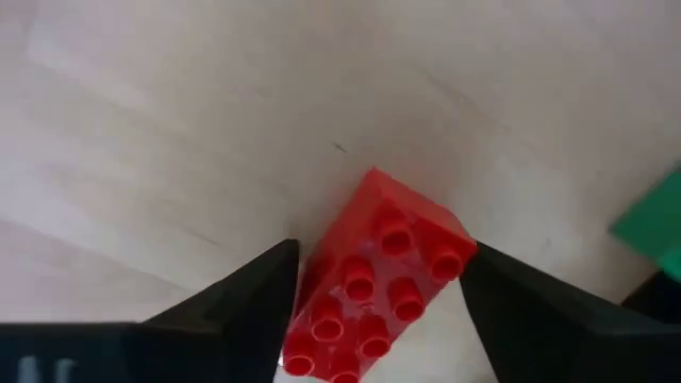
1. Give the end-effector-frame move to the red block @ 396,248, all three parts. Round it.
right by 0.00 meters; up by 0.02 meters; back by 0.03 meters
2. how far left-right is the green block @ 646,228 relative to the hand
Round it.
right by 0.08 meters
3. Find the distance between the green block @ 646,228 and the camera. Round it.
about 0.10 meters
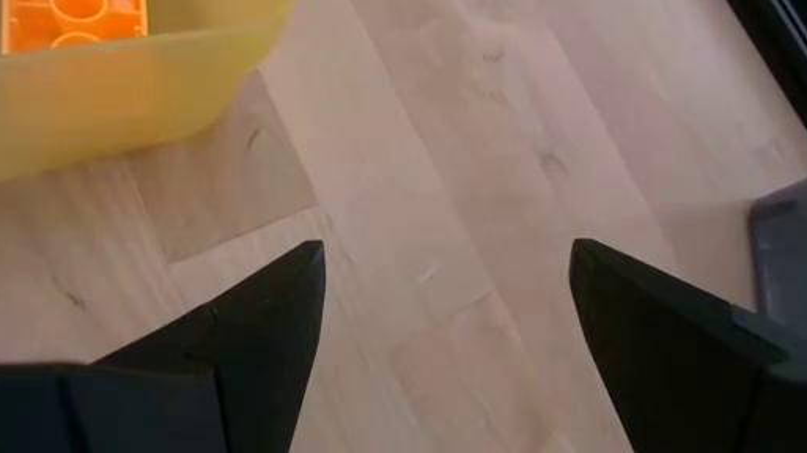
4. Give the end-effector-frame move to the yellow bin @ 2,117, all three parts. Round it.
left by 0.08 meters; up by 0.03 meters; back by 0.01 meters
